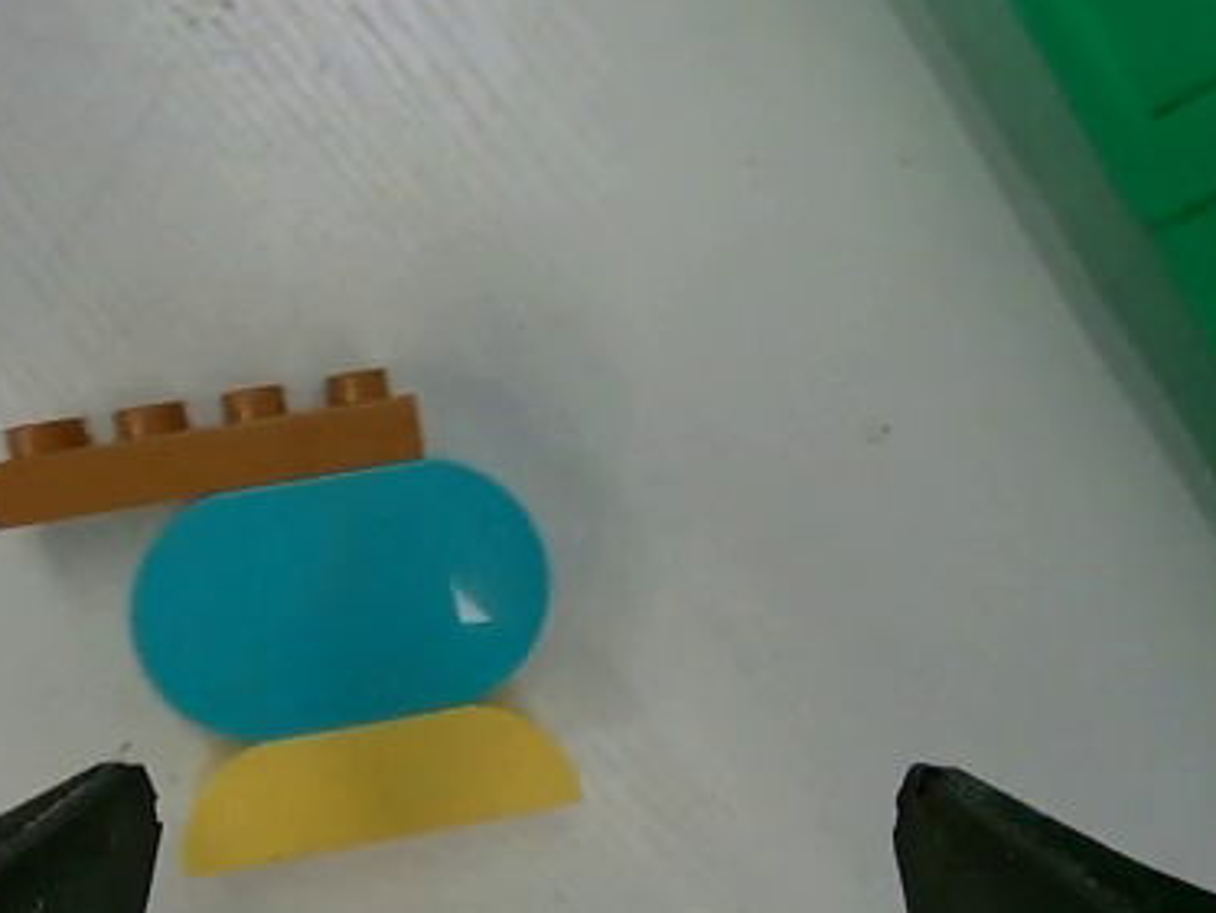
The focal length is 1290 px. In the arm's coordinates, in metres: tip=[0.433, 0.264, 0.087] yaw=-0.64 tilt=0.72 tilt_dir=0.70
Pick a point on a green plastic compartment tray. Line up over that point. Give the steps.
Green plastic compartment tray: at (1149, 11)
Spot straight below the gripper: (460, 698)
Gap right in the image ≈ 0.103 m
Gap up in the image ≈ 0.101 m
Image right, in the arm's axes = (cos(yaw), sin(yaw)) = (cos(-0.64), sin(-0.64)) = (0.802, -0.597)
Image up, in the arm's axes = (-sin(yaw), cos(yaw)) = (0.597, 0.802)
Move = gap right × image right + gap up × image up = 0.103 × (0.802, -0.597) + 0.101 × (0.597, 0.802) = (0.143, 0.020) m
New position = tip + move = (0.433, 0.264) + (0.143, 0.020) = (0.576, 0.284) m
Distance to move = √(0.143² + 0.020²) = 0.144 m
Lined up before moving (within 0.02 m)? 0.144 ≥ 0.02, so no
